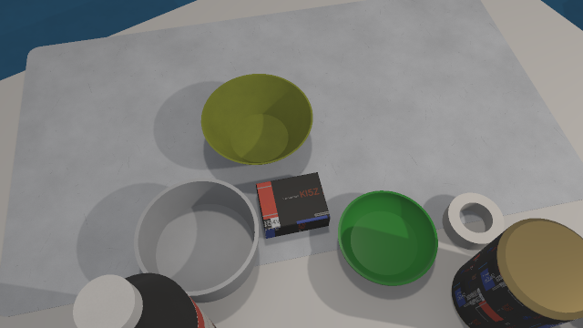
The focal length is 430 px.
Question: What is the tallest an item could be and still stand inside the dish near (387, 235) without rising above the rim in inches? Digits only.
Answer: 0.7

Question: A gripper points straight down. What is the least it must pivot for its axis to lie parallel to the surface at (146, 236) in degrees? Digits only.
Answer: 5

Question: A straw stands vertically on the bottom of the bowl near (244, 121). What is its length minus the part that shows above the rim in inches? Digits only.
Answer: 1.6

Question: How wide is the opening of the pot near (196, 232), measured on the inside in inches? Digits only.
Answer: 4.1

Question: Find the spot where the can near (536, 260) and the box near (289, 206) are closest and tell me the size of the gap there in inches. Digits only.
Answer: 5.0

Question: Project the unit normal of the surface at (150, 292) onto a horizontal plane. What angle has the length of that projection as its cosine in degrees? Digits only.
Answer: 27

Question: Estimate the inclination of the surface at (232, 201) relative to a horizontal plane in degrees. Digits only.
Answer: 85

